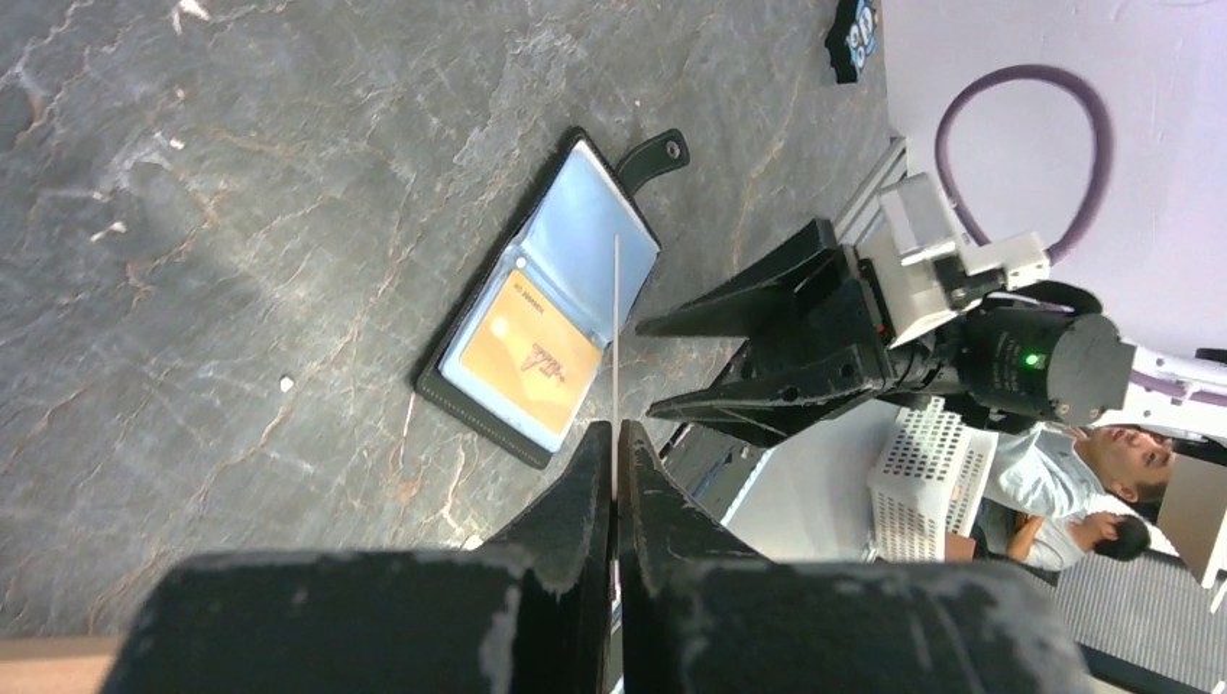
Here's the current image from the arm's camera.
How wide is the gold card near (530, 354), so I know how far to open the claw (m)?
0.05
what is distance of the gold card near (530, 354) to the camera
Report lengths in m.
0.32
